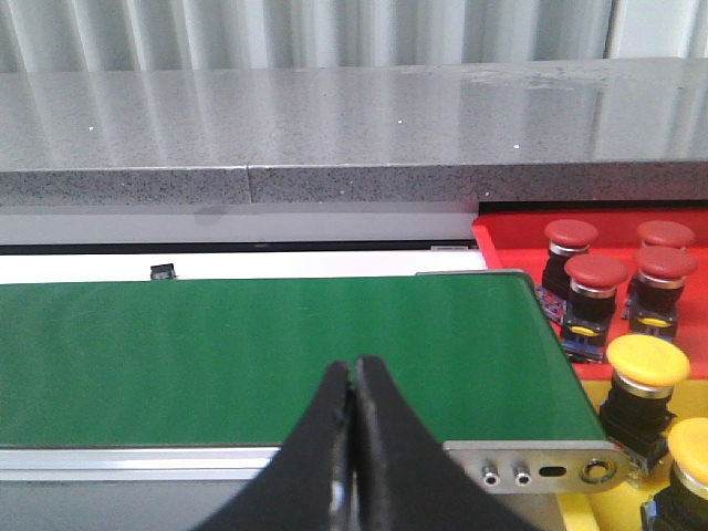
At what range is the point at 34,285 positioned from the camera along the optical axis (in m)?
0.382

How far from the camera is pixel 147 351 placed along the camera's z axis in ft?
1.023

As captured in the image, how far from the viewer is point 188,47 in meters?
0.952

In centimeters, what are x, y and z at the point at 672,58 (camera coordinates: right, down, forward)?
(54.1, -32.8, 92.5)

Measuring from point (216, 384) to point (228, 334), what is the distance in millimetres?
43

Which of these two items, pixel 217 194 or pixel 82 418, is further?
pixel 217 194

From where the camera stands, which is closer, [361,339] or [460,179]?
[361,339]

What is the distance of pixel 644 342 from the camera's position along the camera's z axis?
0.948 ft

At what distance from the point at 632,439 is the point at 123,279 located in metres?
0.446

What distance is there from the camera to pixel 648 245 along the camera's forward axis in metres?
0.403

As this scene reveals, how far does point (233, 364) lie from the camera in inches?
11.75

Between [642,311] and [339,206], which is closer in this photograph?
[642,311]

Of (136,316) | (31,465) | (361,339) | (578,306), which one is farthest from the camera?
(578,306)

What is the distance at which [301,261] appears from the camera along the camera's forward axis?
0.545 metres

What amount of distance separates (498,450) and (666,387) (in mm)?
97

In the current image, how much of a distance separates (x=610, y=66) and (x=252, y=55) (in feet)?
1.936

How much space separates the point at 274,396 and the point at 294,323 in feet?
0.206

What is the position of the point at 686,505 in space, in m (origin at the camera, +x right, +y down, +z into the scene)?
(0.142, 0.107, 0.232)

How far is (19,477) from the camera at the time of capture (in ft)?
0.834

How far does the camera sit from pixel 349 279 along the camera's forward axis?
0.373 meters

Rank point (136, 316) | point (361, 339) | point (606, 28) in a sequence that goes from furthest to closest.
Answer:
point (606, 28)
point (136, 316)
point (361, 339)

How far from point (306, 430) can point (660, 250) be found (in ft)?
1.207

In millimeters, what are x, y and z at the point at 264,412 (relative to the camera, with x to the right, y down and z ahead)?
(-42, 77, 266)
